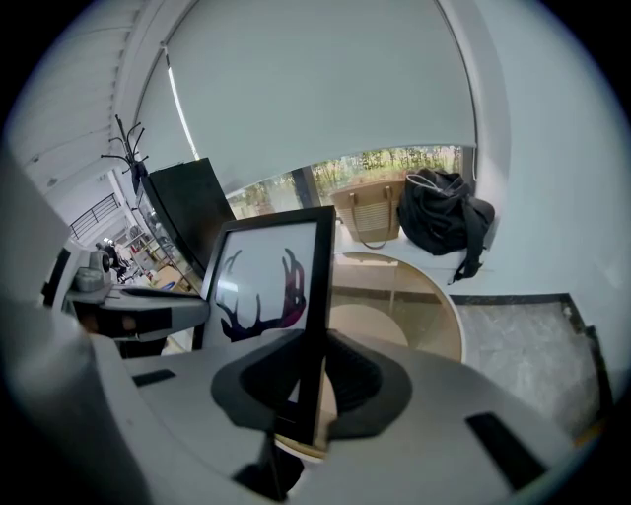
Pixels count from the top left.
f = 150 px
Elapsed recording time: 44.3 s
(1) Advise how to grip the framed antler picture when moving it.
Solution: Hold the frame's edges firmly
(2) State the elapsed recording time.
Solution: 44.3 s
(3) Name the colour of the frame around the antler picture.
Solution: Black
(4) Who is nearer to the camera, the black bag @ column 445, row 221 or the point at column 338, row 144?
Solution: The black bag @ column 445, row 221
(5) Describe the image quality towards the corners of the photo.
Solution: The corners are darkened to black by the strong fisheye vignette.
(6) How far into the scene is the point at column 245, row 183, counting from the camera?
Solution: 883 millimetres
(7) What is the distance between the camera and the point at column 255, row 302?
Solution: 130 millimetres
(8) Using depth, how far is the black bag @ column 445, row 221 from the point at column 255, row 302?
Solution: 582 millimetres
